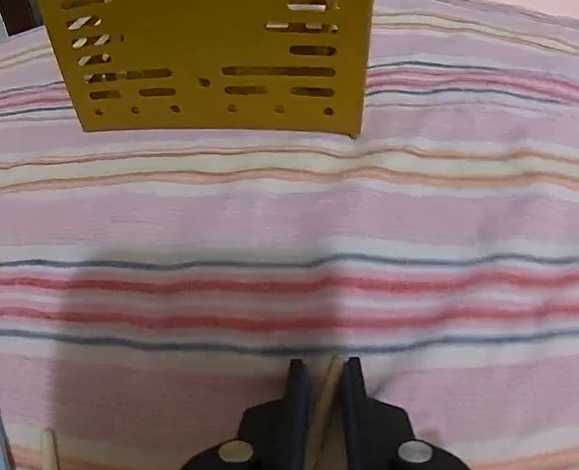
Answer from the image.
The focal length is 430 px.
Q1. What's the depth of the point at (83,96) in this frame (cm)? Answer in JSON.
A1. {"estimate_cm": 19.5}

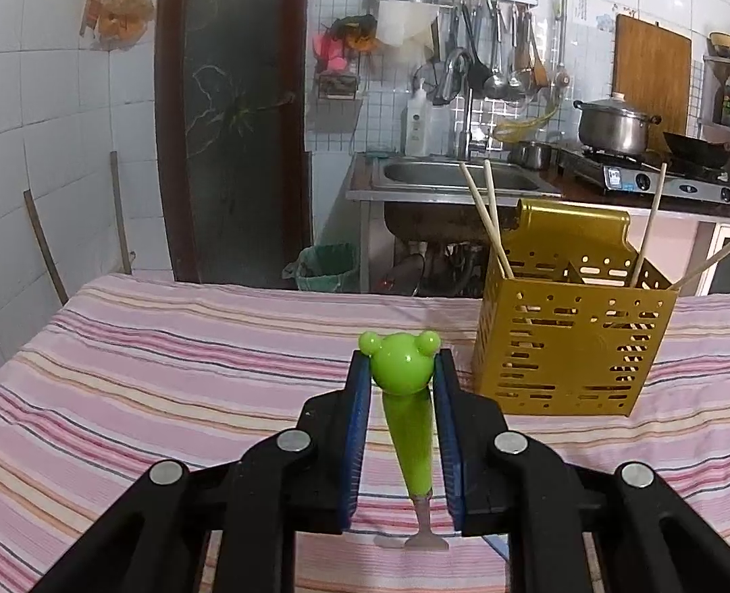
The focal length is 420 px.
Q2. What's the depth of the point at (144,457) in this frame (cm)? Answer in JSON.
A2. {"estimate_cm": 27.4}

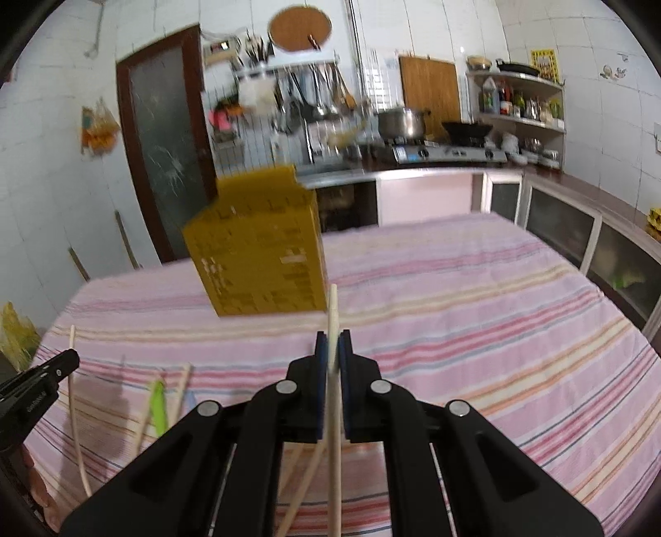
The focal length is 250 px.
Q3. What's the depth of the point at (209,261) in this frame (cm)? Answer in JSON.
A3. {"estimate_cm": 27.3}

